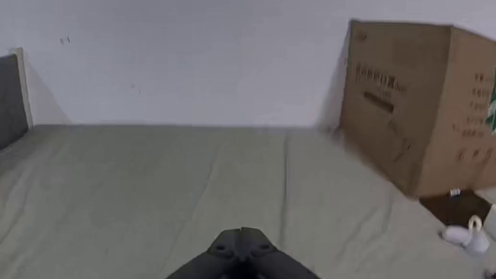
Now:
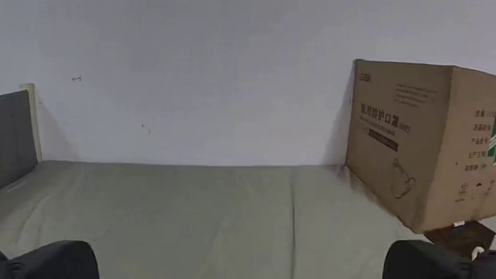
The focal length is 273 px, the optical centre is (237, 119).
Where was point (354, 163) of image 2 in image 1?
[349, 126]
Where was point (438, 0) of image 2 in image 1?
out of view
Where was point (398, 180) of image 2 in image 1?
[393, 143]
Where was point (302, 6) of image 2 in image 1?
out of view
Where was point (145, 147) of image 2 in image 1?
[135, 107]
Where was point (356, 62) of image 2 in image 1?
[352, 22]
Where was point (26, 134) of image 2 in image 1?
[15, 99]
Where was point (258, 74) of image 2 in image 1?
[251, 32]
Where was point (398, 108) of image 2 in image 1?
[395, 68]
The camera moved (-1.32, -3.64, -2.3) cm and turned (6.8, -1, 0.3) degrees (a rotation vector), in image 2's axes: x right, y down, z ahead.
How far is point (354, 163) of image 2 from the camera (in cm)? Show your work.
In image 1: (349, 126)
Lens distortion: too large to triangulate
Depth ≈ 113.1 cm
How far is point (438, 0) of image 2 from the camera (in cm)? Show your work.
In image 1: out of view, so can't triangulate
Depth ≈ 104.1 cm
